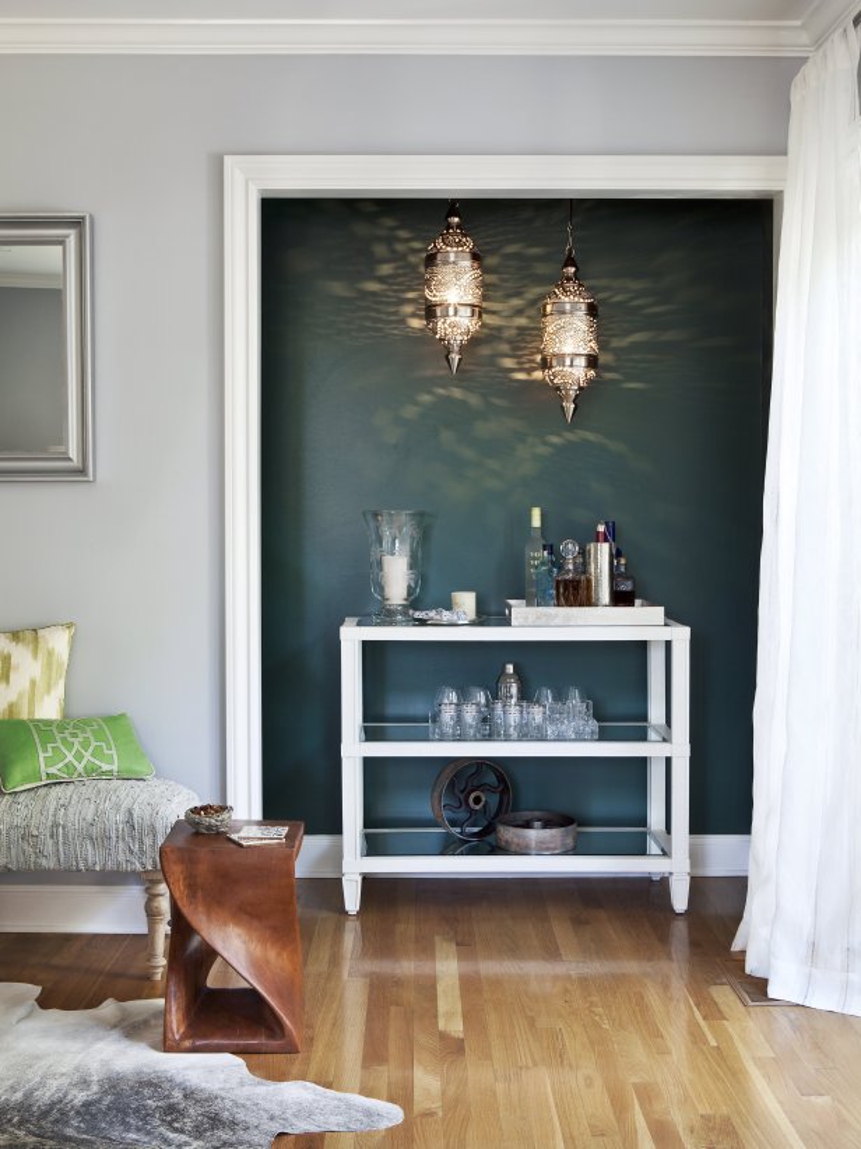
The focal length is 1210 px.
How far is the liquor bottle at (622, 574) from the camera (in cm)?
392.8
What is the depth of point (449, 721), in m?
3.91
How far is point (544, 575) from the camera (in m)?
4.03
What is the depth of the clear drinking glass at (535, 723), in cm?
388.5
